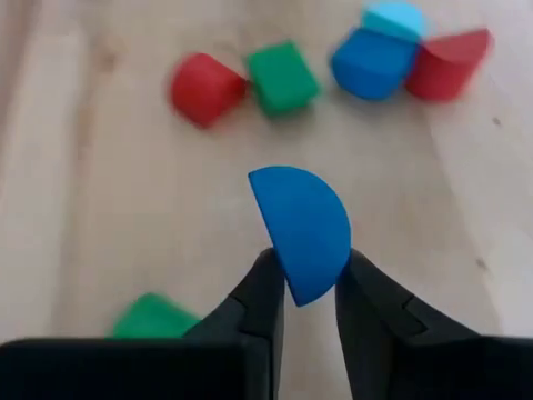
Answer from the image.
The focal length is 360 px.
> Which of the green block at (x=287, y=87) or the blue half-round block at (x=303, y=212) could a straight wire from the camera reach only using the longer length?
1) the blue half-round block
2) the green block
2)
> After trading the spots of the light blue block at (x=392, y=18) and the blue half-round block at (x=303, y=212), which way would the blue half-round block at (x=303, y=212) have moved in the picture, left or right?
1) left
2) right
2)
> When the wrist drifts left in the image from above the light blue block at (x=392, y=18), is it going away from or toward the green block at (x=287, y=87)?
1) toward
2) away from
1)
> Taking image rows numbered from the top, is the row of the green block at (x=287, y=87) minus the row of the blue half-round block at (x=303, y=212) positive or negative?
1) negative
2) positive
1)
